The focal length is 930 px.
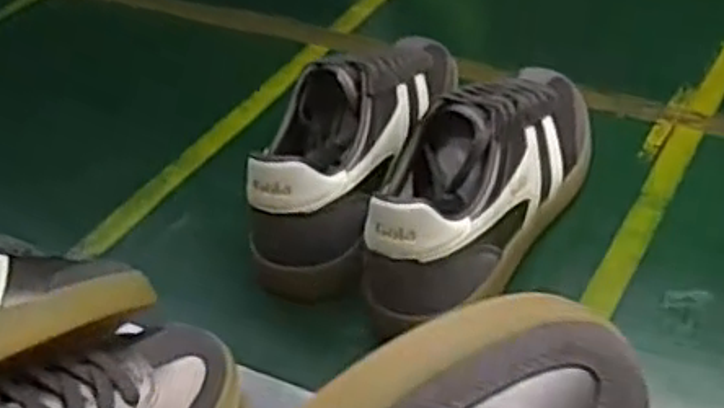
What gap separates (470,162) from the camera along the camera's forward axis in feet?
1.920

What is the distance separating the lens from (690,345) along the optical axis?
0.544 meters

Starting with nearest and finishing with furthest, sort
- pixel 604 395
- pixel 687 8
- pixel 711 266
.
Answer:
1. pixel 604 395
2. pixel 711 266
3. pixel 687 8

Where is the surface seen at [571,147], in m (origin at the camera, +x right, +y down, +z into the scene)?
(0.153, -0.041, 0.662)

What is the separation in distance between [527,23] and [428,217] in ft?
2.499

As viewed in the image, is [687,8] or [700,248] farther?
[687,8]

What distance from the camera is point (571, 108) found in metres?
0.687

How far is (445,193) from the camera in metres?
0.598

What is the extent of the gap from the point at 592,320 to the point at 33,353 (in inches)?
11.80

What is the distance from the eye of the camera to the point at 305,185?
23.06 inches

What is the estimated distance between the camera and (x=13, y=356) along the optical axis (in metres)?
0.465

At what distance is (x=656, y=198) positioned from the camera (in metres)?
0.656

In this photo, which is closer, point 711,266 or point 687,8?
point 711,266

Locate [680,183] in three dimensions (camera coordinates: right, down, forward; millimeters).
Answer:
(237, -16, 664)

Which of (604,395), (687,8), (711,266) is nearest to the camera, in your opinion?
(604,395)

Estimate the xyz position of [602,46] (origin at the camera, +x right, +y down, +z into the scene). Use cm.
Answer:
(31.9, -20.8, 120.5)

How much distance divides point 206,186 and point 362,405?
499mm

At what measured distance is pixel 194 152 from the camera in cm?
76.1

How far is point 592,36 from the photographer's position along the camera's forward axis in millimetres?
1208

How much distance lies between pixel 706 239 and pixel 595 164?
0.110 meters

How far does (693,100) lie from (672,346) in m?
0.284

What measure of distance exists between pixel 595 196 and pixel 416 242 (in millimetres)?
199

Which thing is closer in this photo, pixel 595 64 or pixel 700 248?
pixel 700 248
